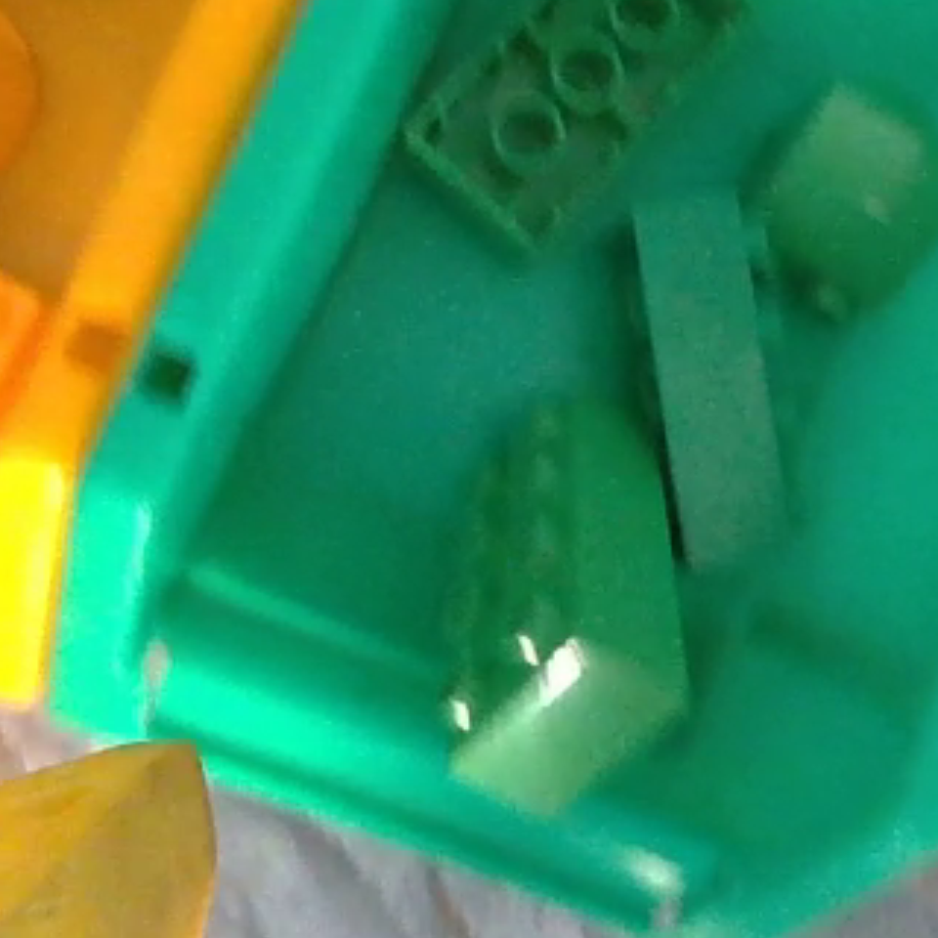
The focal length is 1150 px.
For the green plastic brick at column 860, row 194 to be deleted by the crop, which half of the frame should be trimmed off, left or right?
right
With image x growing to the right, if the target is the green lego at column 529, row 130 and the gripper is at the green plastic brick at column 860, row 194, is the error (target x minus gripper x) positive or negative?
negative
